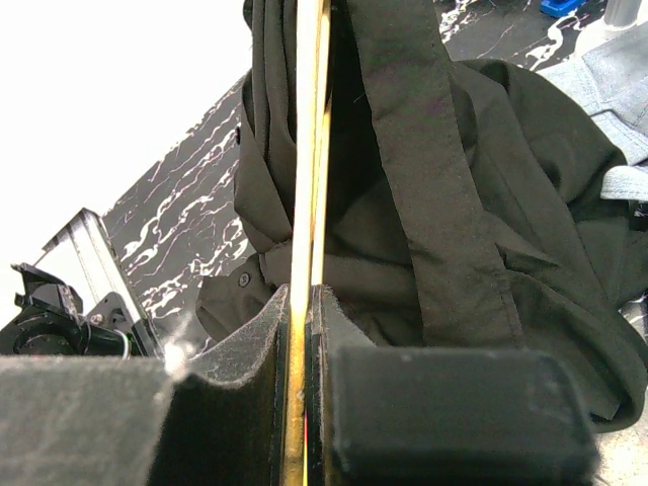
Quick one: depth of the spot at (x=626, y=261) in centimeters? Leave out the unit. 25.8
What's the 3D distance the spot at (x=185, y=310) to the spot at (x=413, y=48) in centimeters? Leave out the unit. 37.5
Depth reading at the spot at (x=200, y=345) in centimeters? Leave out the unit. 41.6
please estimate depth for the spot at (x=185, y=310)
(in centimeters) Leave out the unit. 44.9
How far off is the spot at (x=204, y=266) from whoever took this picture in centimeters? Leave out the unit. 47.0
